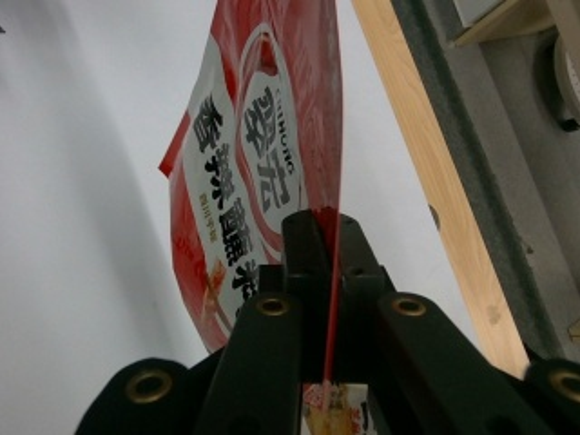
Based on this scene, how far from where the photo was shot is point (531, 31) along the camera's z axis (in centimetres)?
167.1

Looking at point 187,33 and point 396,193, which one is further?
point 396,193

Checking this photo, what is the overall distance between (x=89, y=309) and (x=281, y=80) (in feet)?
0.895

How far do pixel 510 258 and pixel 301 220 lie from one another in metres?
1.505

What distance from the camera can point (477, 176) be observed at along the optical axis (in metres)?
1.405

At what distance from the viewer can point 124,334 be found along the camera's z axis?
0.317m

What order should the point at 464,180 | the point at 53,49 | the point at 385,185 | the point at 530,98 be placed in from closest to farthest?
the point at 53,49
the point at 385,185
the point at 464,180
the point at 530,98

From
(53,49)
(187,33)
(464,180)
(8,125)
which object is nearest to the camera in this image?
(8,125)

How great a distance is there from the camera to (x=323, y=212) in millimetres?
95

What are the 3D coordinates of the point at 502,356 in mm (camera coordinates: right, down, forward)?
(272, 177, 505)

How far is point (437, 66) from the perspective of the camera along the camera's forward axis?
1.430 m

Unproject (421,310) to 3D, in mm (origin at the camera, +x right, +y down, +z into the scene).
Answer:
(24, 17, 72)

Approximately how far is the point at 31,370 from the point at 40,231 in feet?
0.345

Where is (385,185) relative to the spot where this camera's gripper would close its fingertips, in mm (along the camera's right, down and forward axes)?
(102, -43, 341)

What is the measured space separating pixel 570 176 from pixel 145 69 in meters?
1.780

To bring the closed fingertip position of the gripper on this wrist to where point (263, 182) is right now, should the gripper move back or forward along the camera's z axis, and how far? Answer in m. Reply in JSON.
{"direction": "forward", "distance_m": 0.037}

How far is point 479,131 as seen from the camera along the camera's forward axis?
1.450 meters

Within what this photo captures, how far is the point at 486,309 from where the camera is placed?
508mm

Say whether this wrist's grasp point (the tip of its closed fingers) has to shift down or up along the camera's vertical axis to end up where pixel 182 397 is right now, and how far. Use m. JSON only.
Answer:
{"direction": "down", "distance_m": 0.019}

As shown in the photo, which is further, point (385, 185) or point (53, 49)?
point (385, 185)

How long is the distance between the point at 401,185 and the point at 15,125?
38.6 cm

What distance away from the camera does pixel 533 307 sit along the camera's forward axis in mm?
1395

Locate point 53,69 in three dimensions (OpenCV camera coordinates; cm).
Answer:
(-20.5, -12.8, 33.4)

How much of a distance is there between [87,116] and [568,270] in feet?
5.627

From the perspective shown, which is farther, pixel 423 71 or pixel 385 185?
pixel 423 71

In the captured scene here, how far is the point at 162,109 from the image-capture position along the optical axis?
0.366 meters

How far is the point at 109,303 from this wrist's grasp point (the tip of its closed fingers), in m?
0.262
